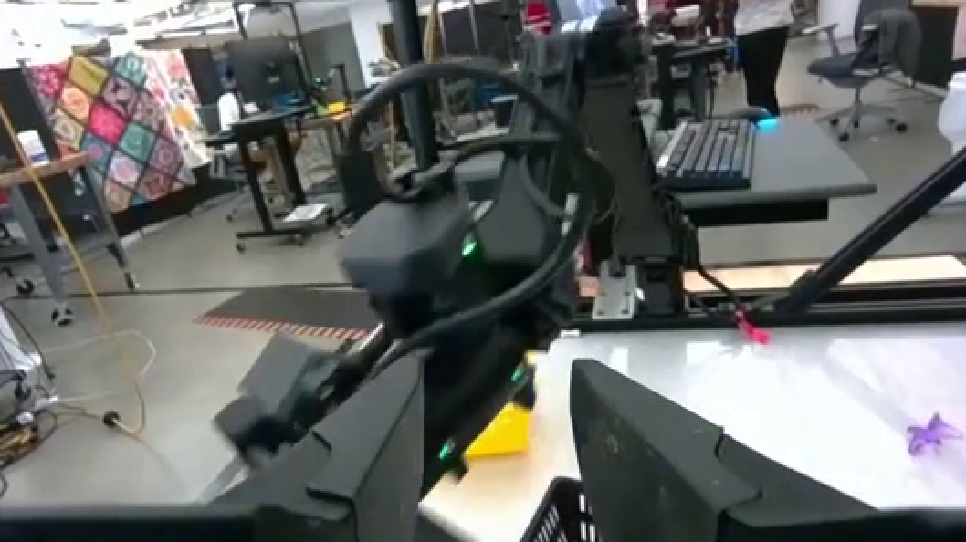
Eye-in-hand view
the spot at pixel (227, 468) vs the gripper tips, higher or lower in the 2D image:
lower
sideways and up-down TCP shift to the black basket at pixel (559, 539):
0.073 m right and 0.270 m down
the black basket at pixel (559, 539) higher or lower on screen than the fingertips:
lower
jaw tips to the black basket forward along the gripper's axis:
0.245 m
